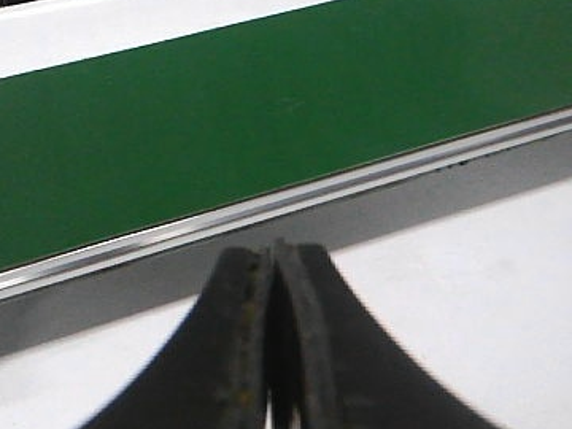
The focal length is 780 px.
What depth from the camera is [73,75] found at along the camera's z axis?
0.482 m

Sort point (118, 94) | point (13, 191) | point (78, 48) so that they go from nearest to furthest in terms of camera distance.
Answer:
point (13, 191) → point (118, 94) → point (78, 48)

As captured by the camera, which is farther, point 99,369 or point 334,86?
point 334,86

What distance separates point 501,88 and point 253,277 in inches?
15.59

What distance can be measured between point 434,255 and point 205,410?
417 millimetres

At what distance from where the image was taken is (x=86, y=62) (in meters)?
0.489

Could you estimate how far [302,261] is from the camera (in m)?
0.114

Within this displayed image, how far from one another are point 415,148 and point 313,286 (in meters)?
0.347

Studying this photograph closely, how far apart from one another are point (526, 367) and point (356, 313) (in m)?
0.363

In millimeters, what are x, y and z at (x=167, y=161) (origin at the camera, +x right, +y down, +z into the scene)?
(-67, -30, 437)

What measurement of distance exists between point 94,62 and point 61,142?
0.070 metres

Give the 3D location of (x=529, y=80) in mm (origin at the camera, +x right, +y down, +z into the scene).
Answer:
(150, -82, 477)

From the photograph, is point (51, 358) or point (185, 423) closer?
point (185, 423)

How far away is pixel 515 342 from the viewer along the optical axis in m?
0.444

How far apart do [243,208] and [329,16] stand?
17.0cm

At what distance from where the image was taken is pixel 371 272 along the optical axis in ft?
1.555

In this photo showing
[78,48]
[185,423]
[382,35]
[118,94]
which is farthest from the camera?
[78,48]

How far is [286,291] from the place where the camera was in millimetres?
107

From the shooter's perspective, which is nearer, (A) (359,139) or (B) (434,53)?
(A) (359,139)

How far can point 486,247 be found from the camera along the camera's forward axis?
48.5 cm

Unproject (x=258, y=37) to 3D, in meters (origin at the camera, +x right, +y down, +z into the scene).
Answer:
(-0.018, -0.117, 0.505)

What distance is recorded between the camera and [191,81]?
0.478 metres

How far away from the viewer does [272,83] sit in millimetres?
476
